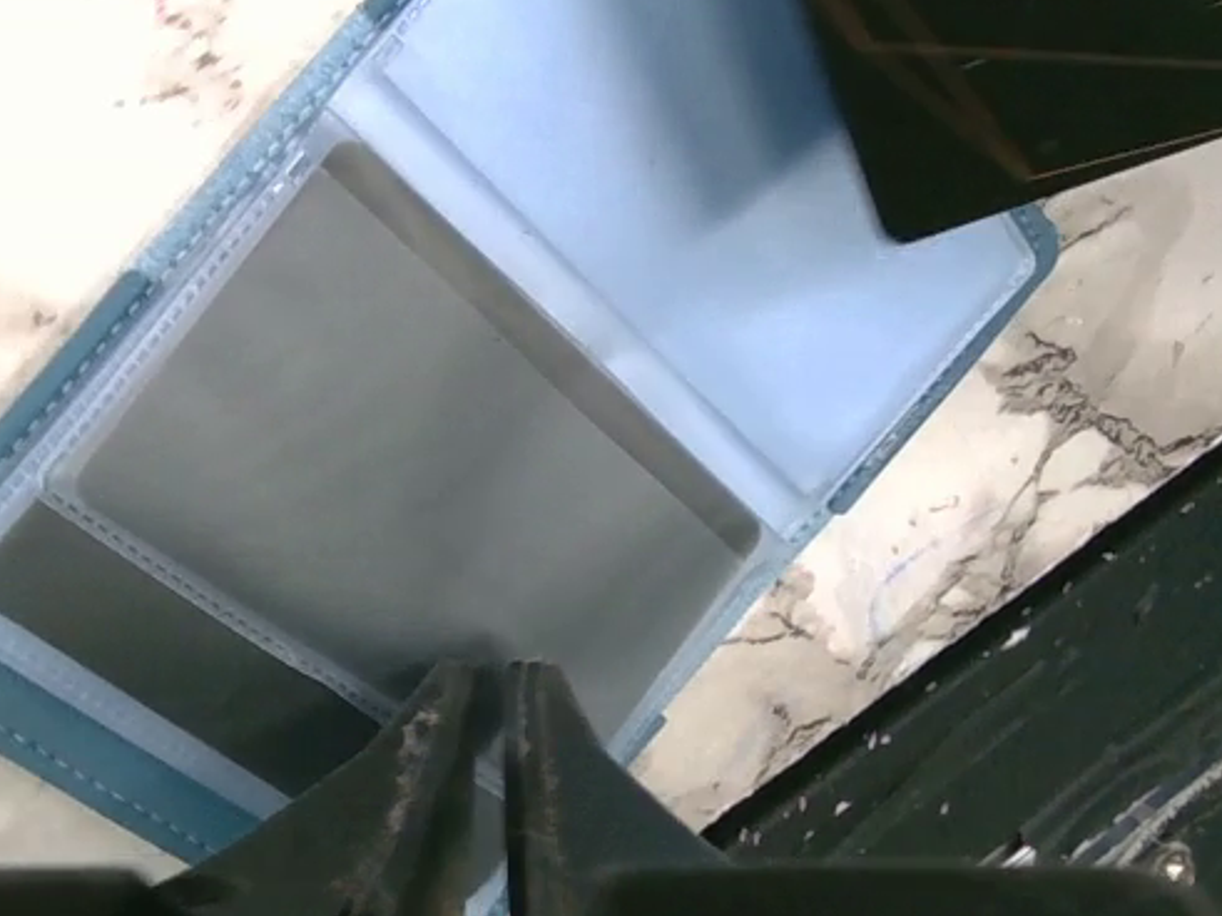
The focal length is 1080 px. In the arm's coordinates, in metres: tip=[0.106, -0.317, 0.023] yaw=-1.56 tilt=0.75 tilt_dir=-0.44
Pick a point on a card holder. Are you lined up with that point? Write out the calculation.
Card holder: at (653, 217)
Spot straight below the gripper: (465, 658)
Error right in the picture ≈ 0.029 m
Error up in the picture ≈ 0.064 m
Picture right, in the arm's axes = (cos(yaw), sin(yaw)) = (cos(-1.56), sin(-1.56)) = (0.011, -1.000)
Picture up, in the arm's axes = (-sin(yaw), cos(yaw)) = (1.000, 0.011)
Move = error right * picture right + error up * picture up = 0.029 * (0.011, -1.000) + 0.064 * (1.000, 0.011) = (0.064, -0.028) m
Target = tip + move = (0.106, -0.317) + (0.064, -0.028) = (0.170, -0.345) m
Distance to move = sqrt(0.064^2 + (-0.028)^2) = 0.070 m
Lined up (within 0.02 m)? 0.070 >= 0.02, so no
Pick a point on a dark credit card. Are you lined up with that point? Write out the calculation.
Dark credit card: at (1103, 43)
Spot straight below the gripper: (465, 658)
Error right in the picture ≈ 0.051 m
Error up in the picture ≈ 0.077 m
Picture right, in the arm's axes = (cos(yaw), sin(yaw)) = (cos(-1.56), sin(-1.56)) = (0.011, -1.000)
Picture up, in the arm's axes = (-sin(yaw), cos(yaw)) = (1.000, 0.011)
Move = error right * picture right + error up * picture up = 0.051 * (0.011, -1.000) + 0.077 * (1.000, 0.011) = (0.078, -0.050) m
Target = tip + move = (0.106, -0.317) + (0.078, -0.050) = (0.184, -0.367) m
Distance to move = sqrt(0.078^2 + (-0.050)^2) = 0.093 m
Lined up (within 0.02 m)? 0.093 >= 0.02, so no
